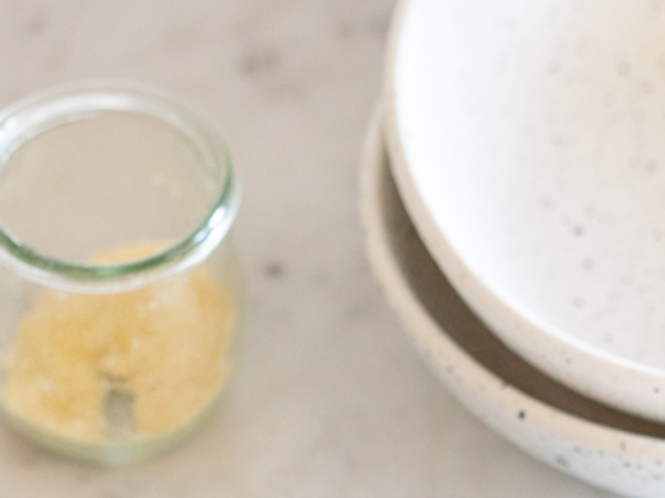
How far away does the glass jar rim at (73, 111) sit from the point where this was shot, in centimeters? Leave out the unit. 71.5
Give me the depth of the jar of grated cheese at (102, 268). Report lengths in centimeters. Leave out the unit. 65.4
